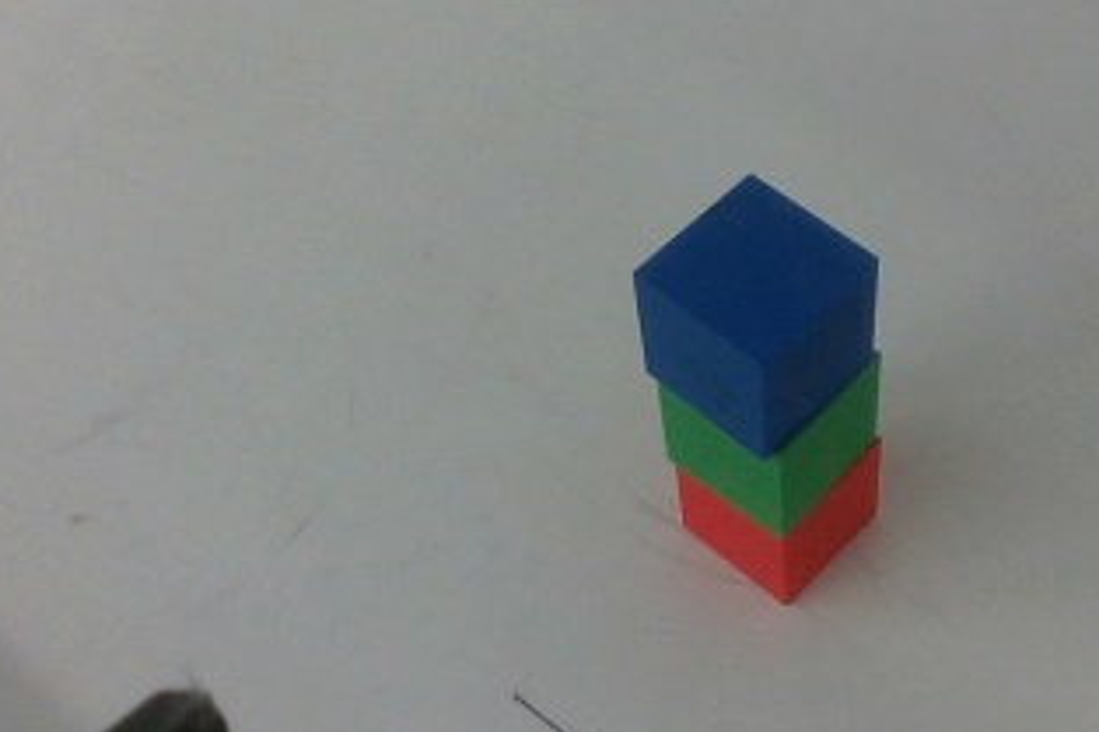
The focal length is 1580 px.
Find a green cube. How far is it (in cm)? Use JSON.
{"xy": [768, 485], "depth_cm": 48.2}
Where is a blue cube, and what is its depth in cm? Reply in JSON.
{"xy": [754, 292], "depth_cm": 43.8}
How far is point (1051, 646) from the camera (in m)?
0.524
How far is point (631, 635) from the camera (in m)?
0.540
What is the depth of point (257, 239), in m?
0.663
